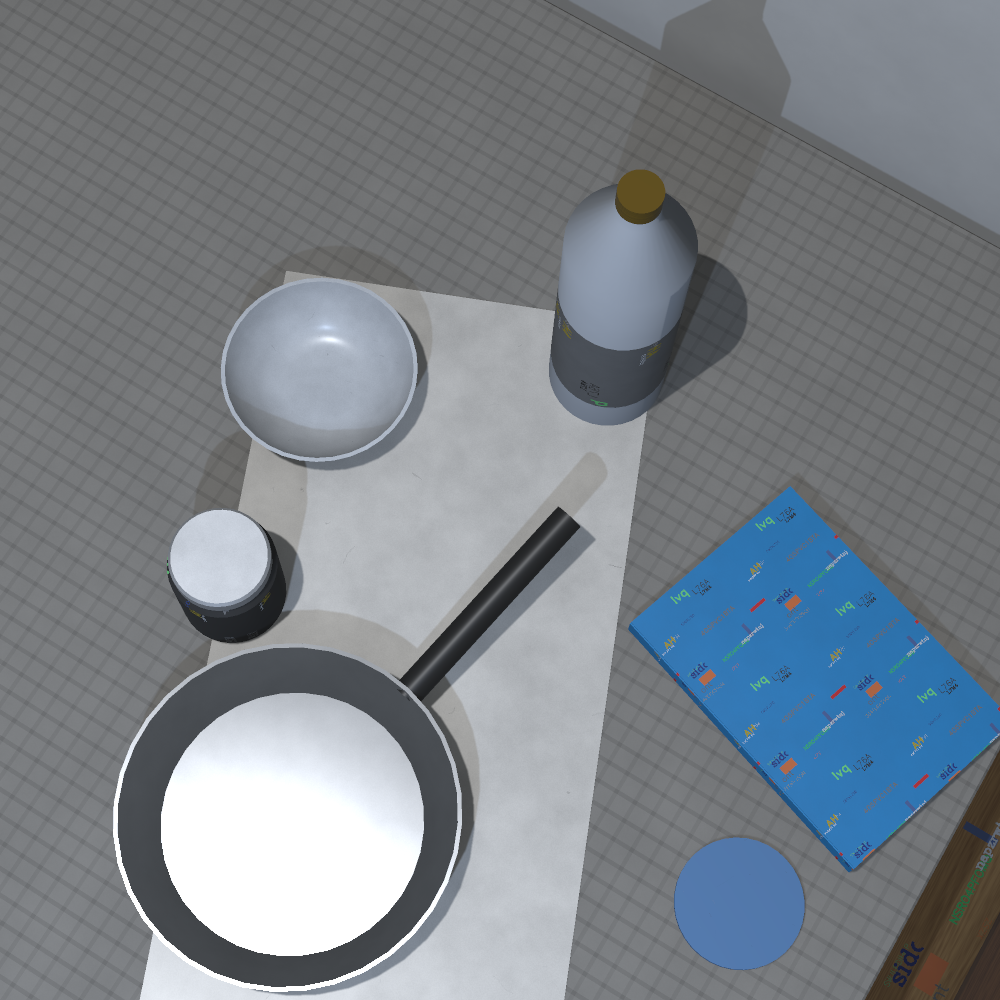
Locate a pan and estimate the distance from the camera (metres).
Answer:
[301, 802], 1.460 metres

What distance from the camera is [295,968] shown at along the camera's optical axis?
1.41 meters

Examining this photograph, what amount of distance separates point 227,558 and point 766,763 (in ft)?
1.33

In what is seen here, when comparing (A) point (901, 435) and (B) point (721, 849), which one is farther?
(A) point (901, 435)

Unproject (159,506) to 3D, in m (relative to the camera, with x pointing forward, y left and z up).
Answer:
(1.528, 0.253, -0.005)

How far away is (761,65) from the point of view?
1.60 meters

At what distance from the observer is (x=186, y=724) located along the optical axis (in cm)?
146.1

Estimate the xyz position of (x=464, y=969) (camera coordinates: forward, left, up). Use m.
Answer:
(1.432, 0.025, -0.326)

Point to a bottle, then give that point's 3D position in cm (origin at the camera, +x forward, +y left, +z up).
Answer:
(620, 299), at (132.8, -7.8, 12.9)

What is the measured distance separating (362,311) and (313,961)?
47.9 cm

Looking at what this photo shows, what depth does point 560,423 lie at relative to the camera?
155.3 cm

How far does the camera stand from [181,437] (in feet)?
5.07

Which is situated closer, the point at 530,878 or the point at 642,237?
the point at 642,237

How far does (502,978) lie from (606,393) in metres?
0.42

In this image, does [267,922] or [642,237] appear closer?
[642,237]

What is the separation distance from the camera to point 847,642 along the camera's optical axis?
4.883 feet

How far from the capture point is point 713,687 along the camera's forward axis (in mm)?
1477

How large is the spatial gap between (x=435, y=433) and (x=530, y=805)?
288 mm

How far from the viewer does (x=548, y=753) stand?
1.48 meters
